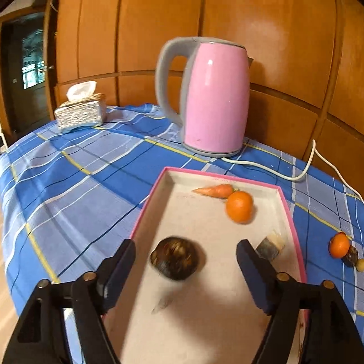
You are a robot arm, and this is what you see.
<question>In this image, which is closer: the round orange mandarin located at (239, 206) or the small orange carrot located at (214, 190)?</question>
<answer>The round orange mandarin.</answer>
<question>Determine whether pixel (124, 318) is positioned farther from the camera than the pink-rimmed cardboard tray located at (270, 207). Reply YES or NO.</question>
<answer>NO.</answer>
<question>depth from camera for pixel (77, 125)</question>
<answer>Approximately 18.8 inches.</answer>
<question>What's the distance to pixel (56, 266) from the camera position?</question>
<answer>Approximately 5.8 inches.</answer>
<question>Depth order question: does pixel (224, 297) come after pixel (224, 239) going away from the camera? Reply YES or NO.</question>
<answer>NO.</answer>
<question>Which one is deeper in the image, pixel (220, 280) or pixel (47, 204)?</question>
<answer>Pixel (47, 204).</answer>
